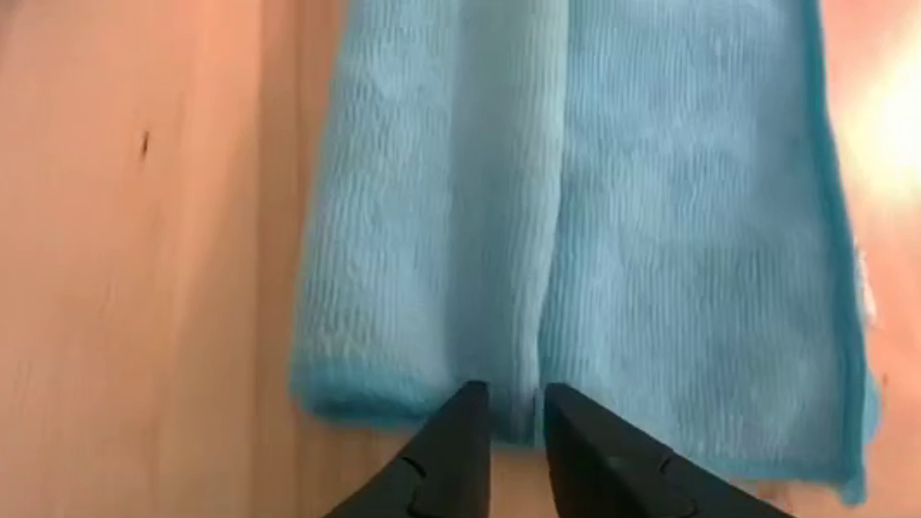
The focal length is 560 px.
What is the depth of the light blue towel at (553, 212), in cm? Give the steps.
True size ≈ 12.9 cm
Edge pixels: (319, 181), (852, 253)
Size in pixels = √((852 − 319)² + (253 − 181)²) = 538 px
Distance = focal length × true size / size in pixels = 560 × 12.9 / 538 = 13.4 cm
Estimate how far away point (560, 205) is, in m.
0.132
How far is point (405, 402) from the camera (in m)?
0.113
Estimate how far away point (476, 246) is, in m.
0.126
